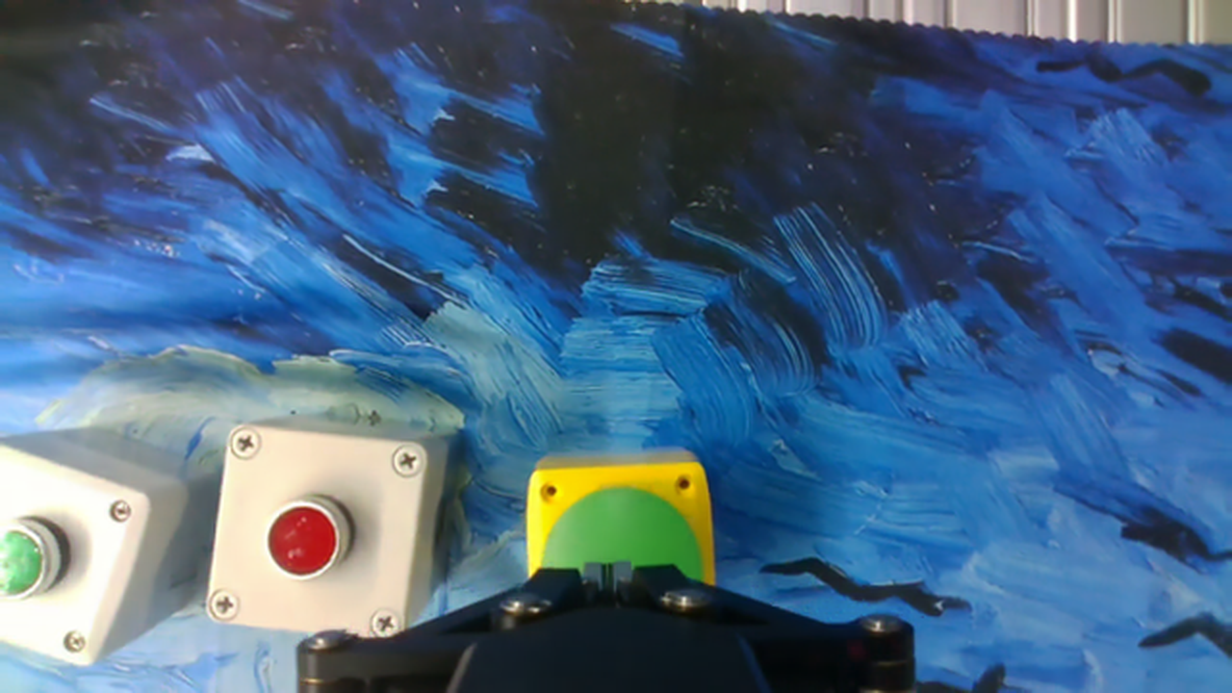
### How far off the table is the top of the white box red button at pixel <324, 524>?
9.3cm.

